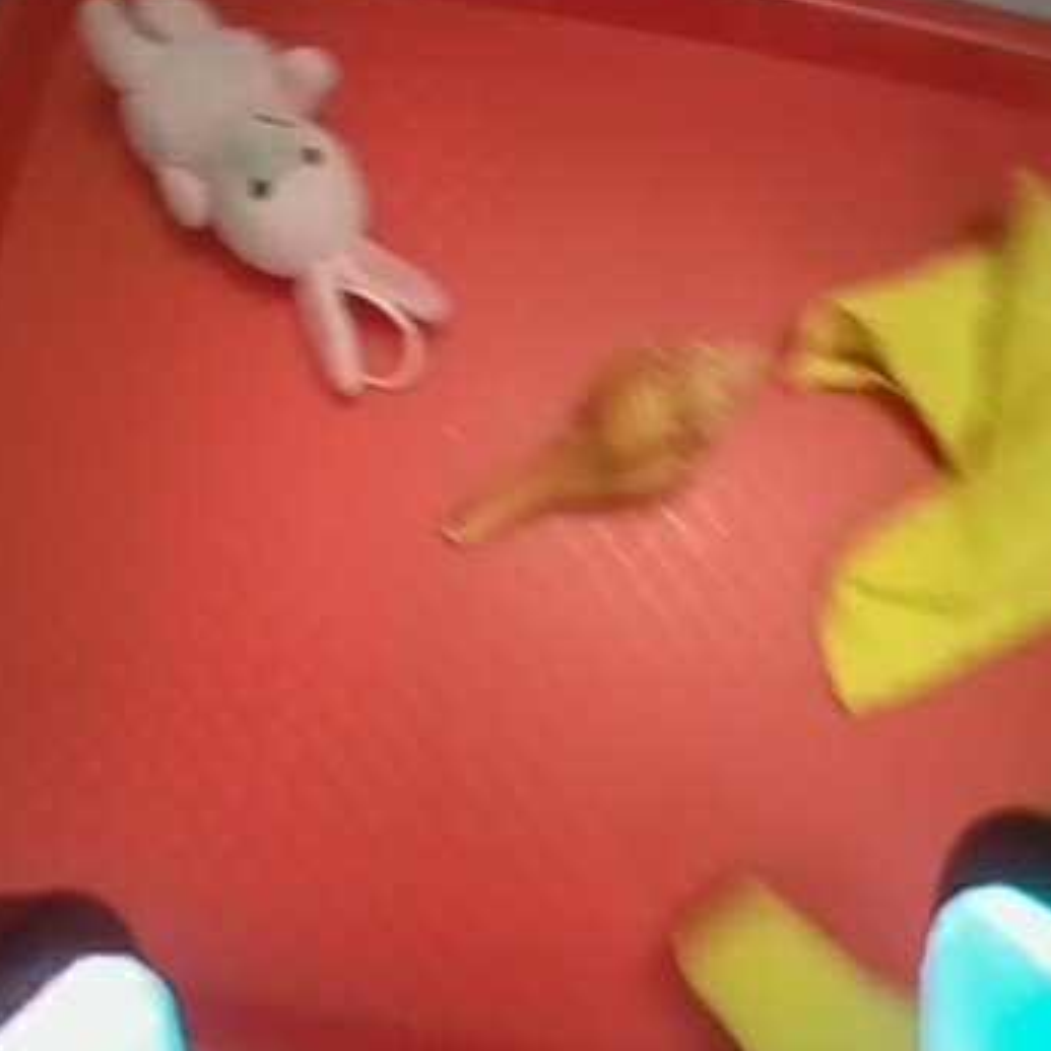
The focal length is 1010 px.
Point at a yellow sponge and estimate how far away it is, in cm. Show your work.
Location: (827, 1031)
Endpoints: (742, 1046), (864, 971)
Size in the image = sqrt((864 - 742)^2 + (1046 - 971)^2) = 143 px
Actual size: about 3.2 cm
Distance = focal length * actual size / size in the image = 1010 * 3.2 / 143 = 22.6 cm
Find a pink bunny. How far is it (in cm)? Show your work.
Location: (217, 102)
Endpoints: (184, 222), (344, 146)
Size in the image = sqrt((344 - 184)^2 + (222 - 146)^2) = 177 px
Actual size: about 4.3 cm
Distance = focal length * actual size / size in the image = 1010 * 4.3 / 177 = 24.5 cm
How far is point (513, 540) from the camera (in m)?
0.247
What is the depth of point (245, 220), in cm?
23.0
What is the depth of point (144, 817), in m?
0.237
